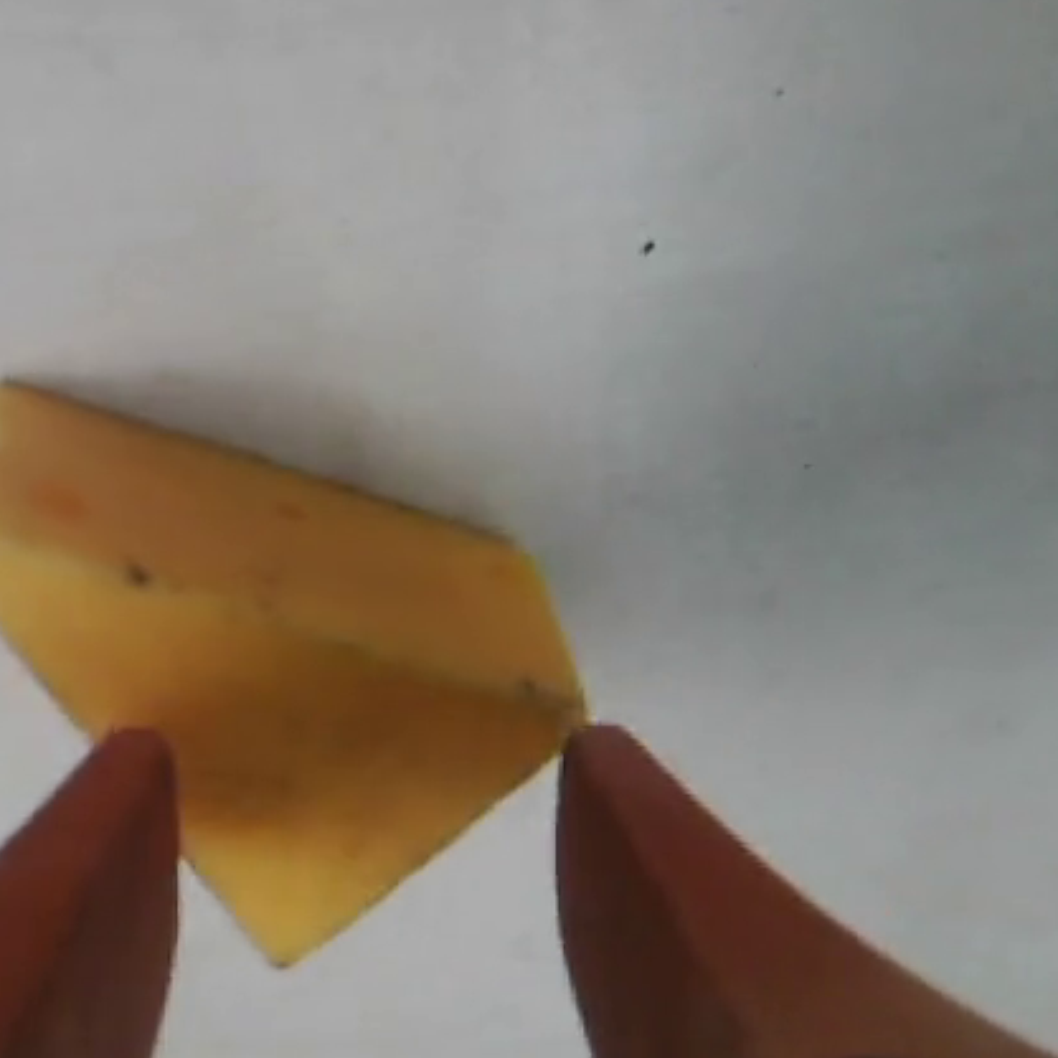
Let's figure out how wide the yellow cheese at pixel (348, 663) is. roughly 5.9 cm
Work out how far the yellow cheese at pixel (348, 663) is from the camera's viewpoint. Around 12.4 cm.
